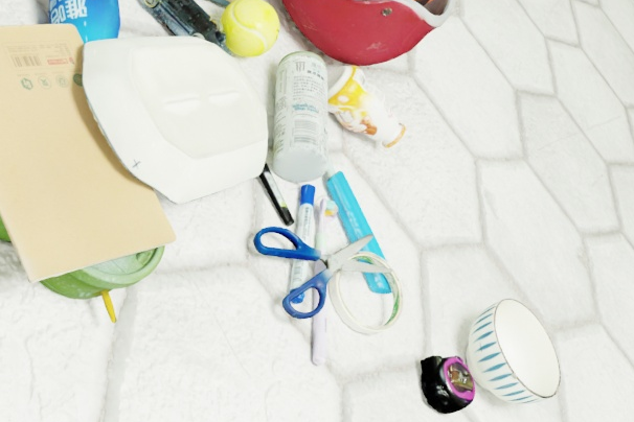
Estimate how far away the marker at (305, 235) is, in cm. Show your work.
Edges: (308, 184), (297, 287)
True size across the line of sight ≈ 10.5 cm
Size in the image = √((308 − 297)² + (287 − 184)²) = 104 px
Focal length ≈ 960 px
Depth = focal length × true size / size in the image = 960 × 10.5 / 104 = 96.9 cm
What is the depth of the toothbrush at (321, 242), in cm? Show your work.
Edges: (326, 198), (318, 365)
True size across the line of sight ≈ 16.8 cm
Size in the image = √((326 − 318)² + (365 − 198)²) = 167 px
Depth = focal length × true size / size in the image = 960 × 16.8 / 167 = 96.6 cm
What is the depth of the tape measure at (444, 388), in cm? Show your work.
Edges: (447, 356), (447, 413)
True size across the line of sight ≈ 6.0 cm
Size in the image = 413 − 356 = 57 px
Depth = focal length × true size / size in the image = 960 × 6.0 / 57 = 101.1 cm
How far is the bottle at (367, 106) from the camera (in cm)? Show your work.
Edges: (342, 67), (400, 140)
True size across the line of sight ≈ 10.9 cm
Size in the image = √((400 − 342)² + (140 − 67)²) = 93 px
Depth = focal length × true size / size in the image = 960 × 10.9 / 93 = 112.5 cm
